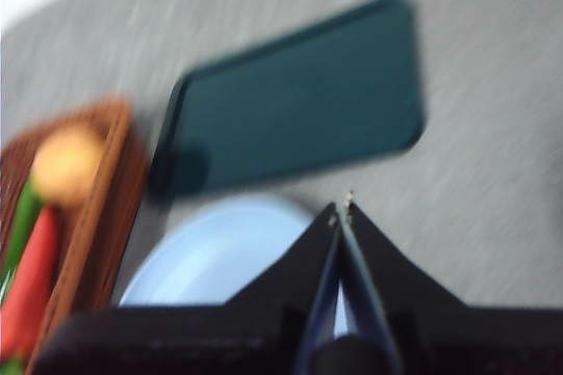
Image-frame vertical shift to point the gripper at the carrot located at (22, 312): down
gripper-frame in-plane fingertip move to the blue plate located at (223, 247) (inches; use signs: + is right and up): -3.5, -5.6
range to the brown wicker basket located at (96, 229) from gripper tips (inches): 12.3
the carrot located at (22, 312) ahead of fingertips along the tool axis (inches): 7.7
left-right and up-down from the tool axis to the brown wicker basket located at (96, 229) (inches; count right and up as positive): -7.5, -5.3
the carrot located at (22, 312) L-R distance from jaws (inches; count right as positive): -10.2
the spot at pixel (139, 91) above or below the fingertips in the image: above
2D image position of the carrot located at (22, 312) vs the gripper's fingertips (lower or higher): lower
